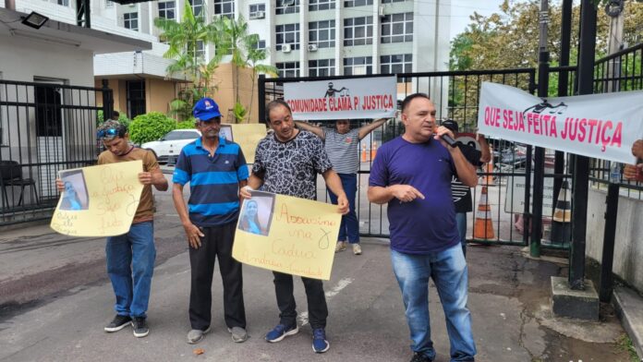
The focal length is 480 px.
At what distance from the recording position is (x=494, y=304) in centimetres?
473

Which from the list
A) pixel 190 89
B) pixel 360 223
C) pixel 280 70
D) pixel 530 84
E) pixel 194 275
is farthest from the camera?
pixel 280 70

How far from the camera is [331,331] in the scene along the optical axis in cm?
410

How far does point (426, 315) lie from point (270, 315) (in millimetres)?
1682

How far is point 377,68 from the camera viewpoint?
39344 mm

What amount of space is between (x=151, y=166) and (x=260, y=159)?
1.04m

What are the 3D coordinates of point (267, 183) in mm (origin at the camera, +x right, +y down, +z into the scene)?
(-428, 18, 3793)

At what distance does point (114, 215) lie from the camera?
156 inches

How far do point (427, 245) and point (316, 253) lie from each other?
843 millimetres

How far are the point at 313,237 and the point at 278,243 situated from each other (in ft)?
0.91

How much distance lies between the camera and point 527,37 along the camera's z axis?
20.3 m

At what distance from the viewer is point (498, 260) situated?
247 inches

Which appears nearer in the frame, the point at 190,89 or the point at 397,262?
the point at 397,262

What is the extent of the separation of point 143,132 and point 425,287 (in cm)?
2283

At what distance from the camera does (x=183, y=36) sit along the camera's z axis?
27281 millimetres

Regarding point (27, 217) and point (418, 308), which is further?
point (27, 217)

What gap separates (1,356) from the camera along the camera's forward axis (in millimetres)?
3727

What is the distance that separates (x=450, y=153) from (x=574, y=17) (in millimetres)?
18385

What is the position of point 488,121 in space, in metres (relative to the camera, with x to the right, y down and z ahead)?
(1.68, -0.60, 4.83)

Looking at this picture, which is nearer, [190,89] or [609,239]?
[609,239]

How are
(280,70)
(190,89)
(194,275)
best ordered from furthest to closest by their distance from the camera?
(280,70) → (190,89) → (194,275)

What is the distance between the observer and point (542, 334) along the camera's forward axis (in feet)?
13.2

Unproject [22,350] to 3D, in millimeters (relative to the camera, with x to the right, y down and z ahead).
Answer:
(-2386, 1353, 3822)
